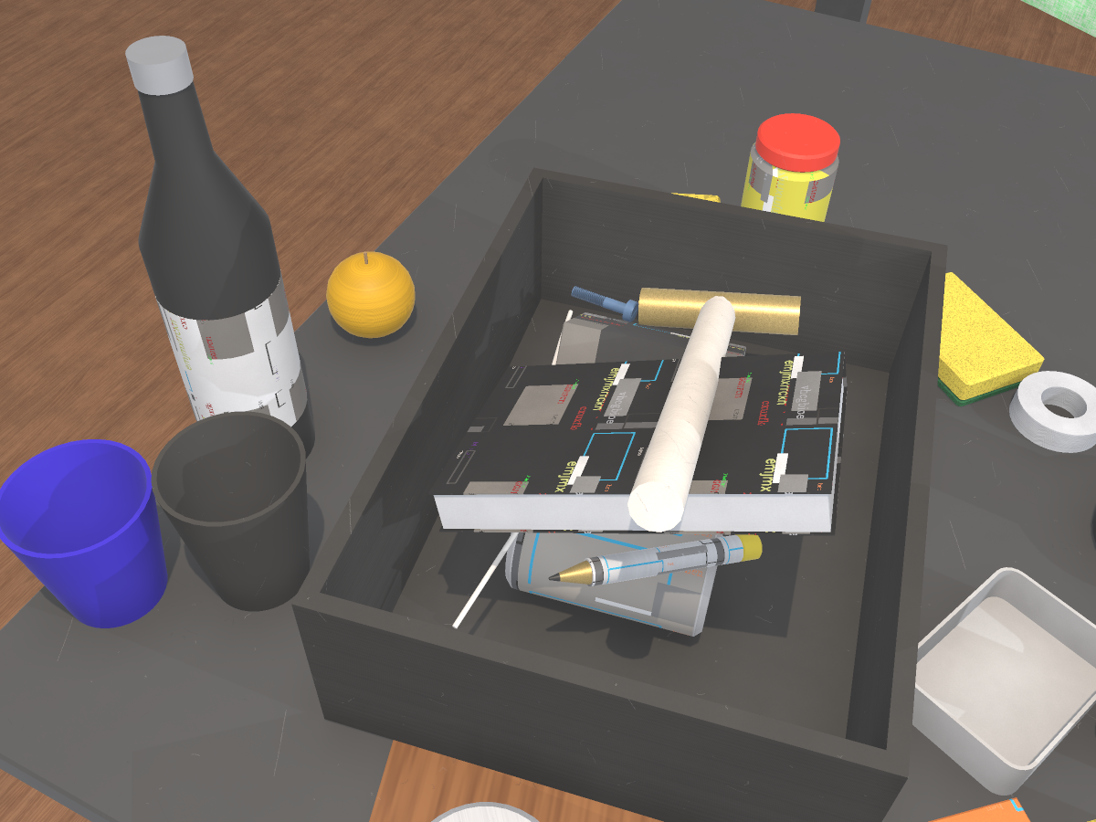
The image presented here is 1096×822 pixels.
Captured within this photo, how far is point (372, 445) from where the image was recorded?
763 mm

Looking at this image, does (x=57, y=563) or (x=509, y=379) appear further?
(x=509, y=379)

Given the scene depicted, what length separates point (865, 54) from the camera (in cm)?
116.4

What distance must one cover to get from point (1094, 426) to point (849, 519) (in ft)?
0.66

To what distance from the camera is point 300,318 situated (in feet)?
6.48

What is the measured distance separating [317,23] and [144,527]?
2.42 metres

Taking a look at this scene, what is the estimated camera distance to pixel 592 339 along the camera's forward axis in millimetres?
696

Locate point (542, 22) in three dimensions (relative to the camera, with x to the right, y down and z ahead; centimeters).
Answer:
(-1.6, -101.5, 277.9)

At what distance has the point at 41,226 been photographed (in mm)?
2151

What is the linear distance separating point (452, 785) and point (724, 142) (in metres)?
0.69

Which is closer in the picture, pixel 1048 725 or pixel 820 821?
pixel 820 821

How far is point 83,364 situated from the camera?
6.170ft

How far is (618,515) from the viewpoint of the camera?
543mm

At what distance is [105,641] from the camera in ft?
2.13

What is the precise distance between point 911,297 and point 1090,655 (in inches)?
10.51

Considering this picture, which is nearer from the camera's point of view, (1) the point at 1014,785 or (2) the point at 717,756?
(2) the point at 717,756

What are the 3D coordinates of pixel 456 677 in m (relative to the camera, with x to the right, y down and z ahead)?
(-0.046, 0.133, 0.531)
